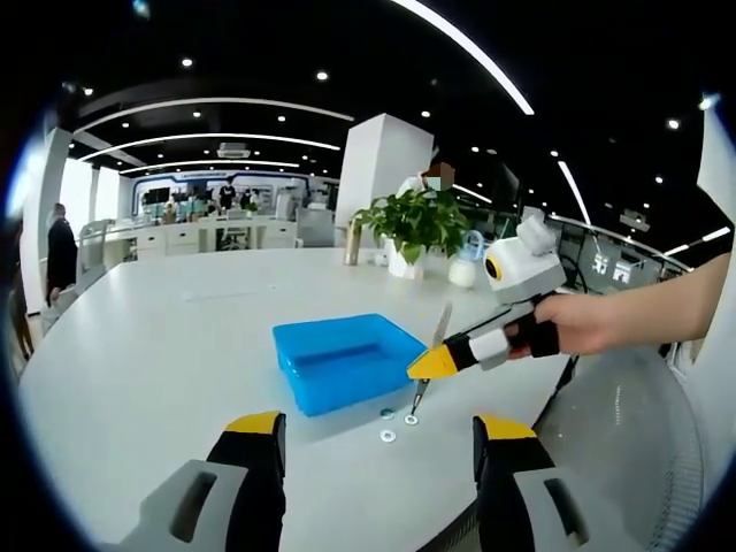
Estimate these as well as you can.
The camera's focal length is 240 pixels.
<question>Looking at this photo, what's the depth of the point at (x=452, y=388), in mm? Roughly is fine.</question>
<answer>310</answer>
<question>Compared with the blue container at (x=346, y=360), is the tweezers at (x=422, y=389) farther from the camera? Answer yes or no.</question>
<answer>No</answer>
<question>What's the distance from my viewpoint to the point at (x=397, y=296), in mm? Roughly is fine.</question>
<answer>652</answer>
